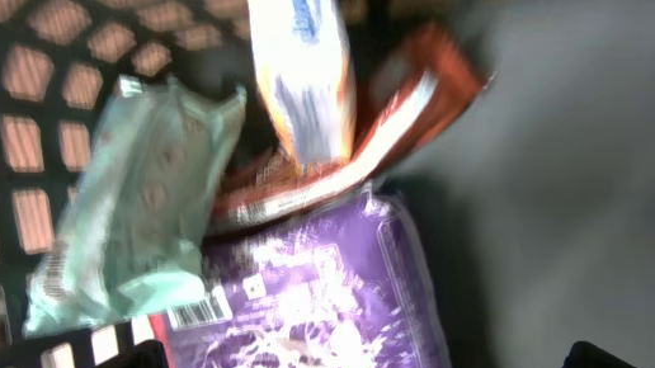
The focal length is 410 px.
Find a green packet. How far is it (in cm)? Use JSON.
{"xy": [116, 274], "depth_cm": 15.1}
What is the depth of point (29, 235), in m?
0.17
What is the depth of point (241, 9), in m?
0.17
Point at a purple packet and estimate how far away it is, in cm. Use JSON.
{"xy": [307, 353], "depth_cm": 16.3}
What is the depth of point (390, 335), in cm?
15.7
